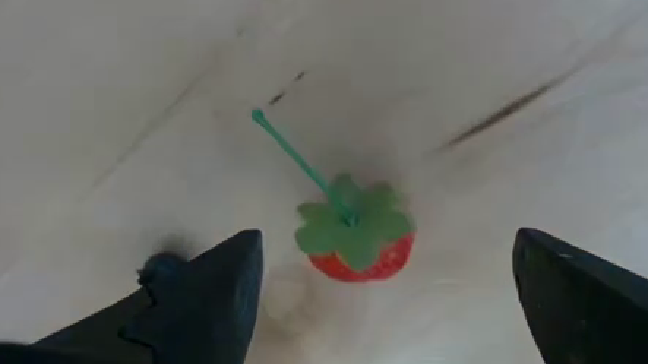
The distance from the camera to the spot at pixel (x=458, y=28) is 10 cm.
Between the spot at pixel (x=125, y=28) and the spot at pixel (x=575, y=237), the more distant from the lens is the spot at pixel (x=575, y=237).
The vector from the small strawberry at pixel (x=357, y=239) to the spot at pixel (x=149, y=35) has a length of 6 cm.
